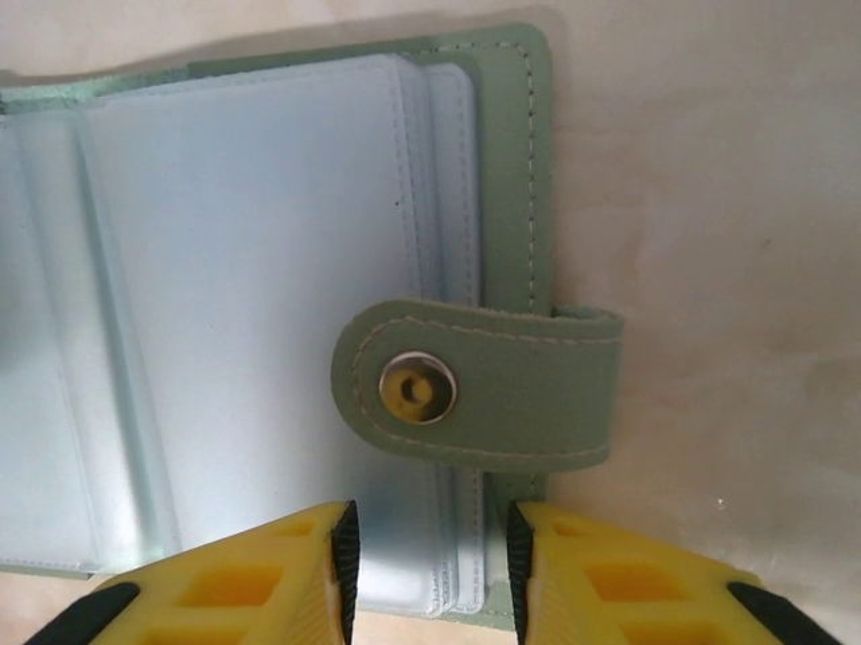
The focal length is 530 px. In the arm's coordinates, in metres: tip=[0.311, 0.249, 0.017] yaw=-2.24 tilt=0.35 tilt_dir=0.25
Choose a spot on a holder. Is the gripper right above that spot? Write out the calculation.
Holder: at (242, 296)
Where the gripper would land: (435, 525)
Offset right in the picture ≈ -0.032 m
Offset up in the picture ≈ 0.041 m
Picture right, in the arm's axes = (cos(yaw), sin(yaw)) = (cos(-2.24), sin(-2.24)) = (-0.620, -0.784)
Picture up, in the arm's axes = (-sin(yaw), cos(yaw)) = (0.784, -0.620)
Move = offset right × picture right + offset up × picture up = -0.032 × (-0.620, -0.784) + 0.041 × (0.784, -0.620) = (0.052, 0.000) m
New position = tip + move = (0.311, 0.249) + (0.052, 0.000) = (0.363, 0.249) m
Length of the move = √(0.052² + 0.000²) = 0.052 m
Lined up (within 0.02 m)? 0.052 ≥ 0.02, so no
